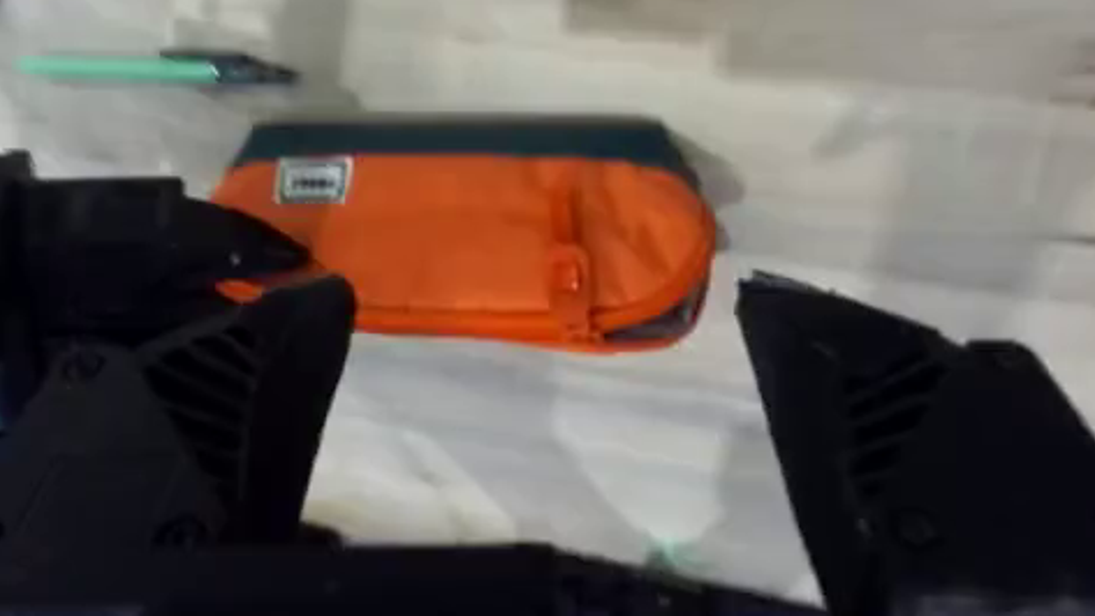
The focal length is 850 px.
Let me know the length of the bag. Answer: 18.0cm
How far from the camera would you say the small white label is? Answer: 37.5cm
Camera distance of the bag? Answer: 33.9cm
